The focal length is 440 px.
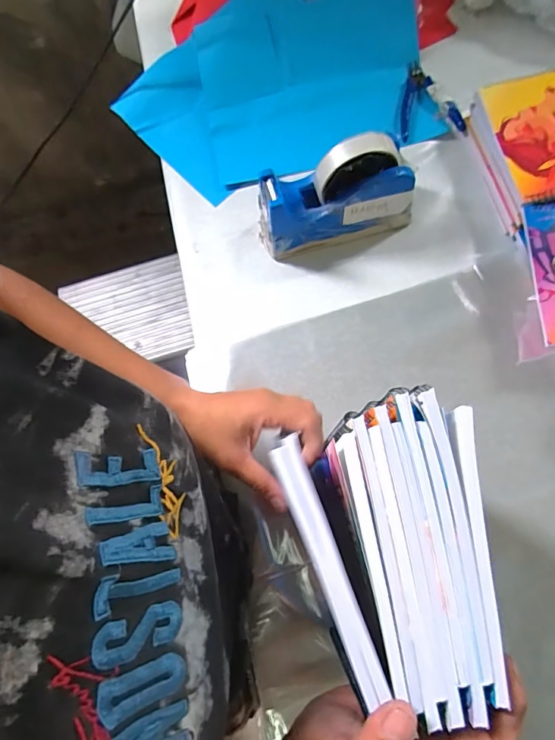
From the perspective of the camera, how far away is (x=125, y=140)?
106.4 centimetres

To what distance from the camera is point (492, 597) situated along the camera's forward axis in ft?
0.74

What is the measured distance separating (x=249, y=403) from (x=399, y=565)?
0.536 ft

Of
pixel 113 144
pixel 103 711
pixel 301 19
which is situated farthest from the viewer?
pixel 113 144

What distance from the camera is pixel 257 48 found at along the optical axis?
0.55 meters

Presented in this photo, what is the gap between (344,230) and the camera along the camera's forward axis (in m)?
0.49

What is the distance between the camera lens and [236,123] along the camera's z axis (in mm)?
551

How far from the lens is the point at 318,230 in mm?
479

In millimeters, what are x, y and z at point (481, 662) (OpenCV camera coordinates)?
(100, 143, 215)

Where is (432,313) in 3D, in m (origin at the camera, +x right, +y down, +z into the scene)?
(0.166, -0.060, 0.471)

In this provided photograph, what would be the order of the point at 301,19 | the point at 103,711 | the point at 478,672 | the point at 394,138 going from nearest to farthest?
the point at 103,711 → the point at 478,672 → the point at 394,138 → the point at 301,19

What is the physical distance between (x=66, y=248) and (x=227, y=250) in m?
0.88

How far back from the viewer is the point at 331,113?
0.56 m

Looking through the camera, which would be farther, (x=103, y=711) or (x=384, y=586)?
(x=384, y=586)

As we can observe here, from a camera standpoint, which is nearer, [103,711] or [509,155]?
[103,711]

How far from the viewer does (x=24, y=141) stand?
100.6 centimetres

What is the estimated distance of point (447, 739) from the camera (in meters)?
0.22

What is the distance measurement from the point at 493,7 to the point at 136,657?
0.76 metres

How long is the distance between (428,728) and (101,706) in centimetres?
15.0

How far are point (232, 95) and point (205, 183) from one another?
12.2cm

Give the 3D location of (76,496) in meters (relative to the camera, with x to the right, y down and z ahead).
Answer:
(-0.086, 0.054, 0.188)

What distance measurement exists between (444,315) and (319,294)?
13.5 cm
